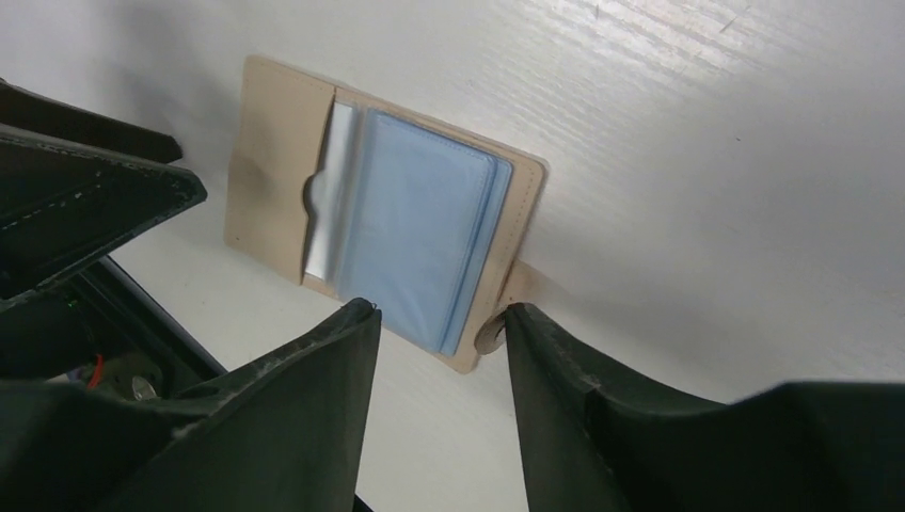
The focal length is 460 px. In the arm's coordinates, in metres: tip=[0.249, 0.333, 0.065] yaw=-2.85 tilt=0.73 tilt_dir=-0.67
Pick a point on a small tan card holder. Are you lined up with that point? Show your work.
Small tan card holder: at (287, 98)
Going straight down, the gripper lands at: (503, 263)
Gap right in the picture: about -0.118 m
Gap up in the picture: about 0.068 m
Picture right, in the arm's axes = (cos(yaw), sin(yaw)) = (cos(-2.85), sin(-2.85)) = (-0.958, -0.287)
Picture up, in the arm's axes = (-sin(yaw), cos(yaw)) = (0.287, -0.958)
Move = gap right * picture right + gap up * picture up = -0.118 * (-0.958, -0.287) + 0.068 * (0.287, -0.958) = (0.133, -0.031) m
Goal = tip + move = (0.249, 0.333) + (0.133, -0.031) = (0.382, 0.302) m
Distance to move = sqrt(0.133^2 + (-0.031)^2) = 0.137 m
Lined up (within 0.02 m)? 0.137 >= 0.02, so no
